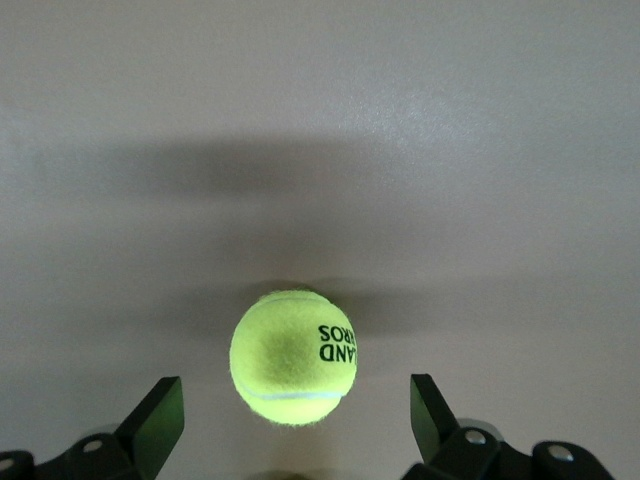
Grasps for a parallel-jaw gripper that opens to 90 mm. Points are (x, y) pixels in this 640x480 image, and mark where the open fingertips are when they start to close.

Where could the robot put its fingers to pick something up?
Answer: [[215, 336], [374, 357]]

